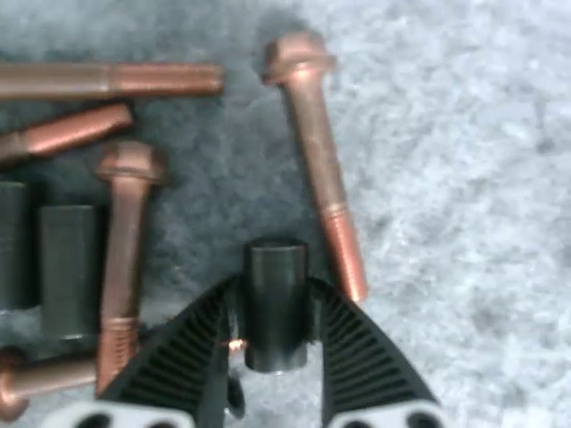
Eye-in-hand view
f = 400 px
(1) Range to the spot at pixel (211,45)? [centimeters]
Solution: I'd say 10.9 centimetres.
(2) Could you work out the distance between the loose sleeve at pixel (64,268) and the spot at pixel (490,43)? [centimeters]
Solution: Approximately 12.9 centimetres.
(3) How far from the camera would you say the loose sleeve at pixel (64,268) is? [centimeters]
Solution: About 10.3 centimetres.
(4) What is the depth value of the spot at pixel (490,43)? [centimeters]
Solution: The camera is 11.2 centimetres from the spot at pixel (490,43).
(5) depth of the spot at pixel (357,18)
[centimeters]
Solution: It's roughly 11.0 centimetres from the lens.
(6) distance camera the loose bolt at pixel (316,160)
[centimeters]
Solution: Roughly 10.5 centimetres from the viewpoint.
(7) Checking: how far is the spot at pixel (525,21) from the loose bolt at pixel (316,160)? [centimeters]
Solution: I get 7.1 centimetres.
